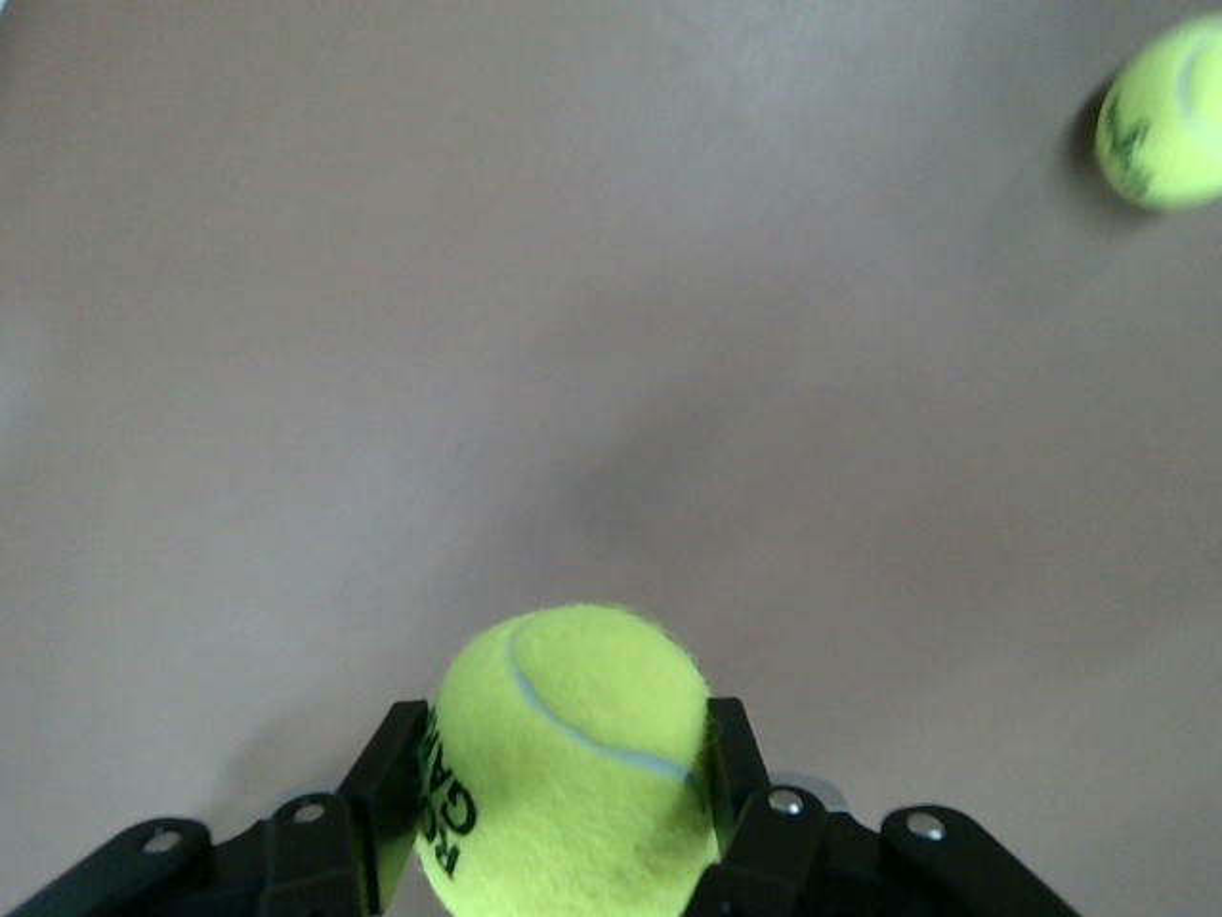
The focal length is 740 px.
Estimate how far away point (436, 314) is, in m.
0.41
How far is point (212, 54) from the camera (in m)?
0.38
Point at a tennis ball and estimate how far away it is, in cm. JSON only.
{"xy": [562, 753], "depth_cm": 13.3}
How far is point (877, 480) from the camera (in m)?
0.42
